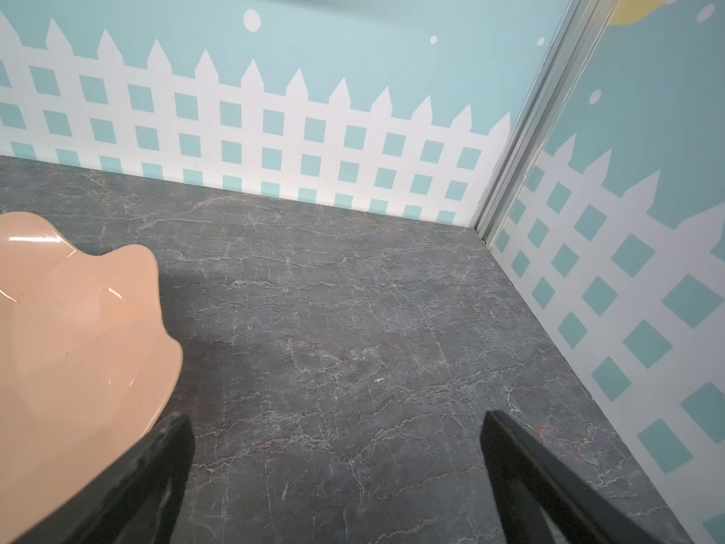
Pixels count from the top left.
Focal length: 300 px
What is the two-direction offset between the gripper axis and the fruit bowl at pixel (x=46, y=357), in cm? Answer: Left: 18.8 cm; down: 5.6 cm.
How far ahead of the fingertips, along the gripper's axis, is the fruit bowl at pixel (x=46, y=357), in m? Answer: 0.090 m.
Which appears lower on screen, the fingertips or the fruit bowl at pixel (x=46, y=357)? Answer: The fingertips.
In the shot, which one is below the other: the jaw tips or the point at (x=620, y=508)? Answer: The point at (x=620, y=508).
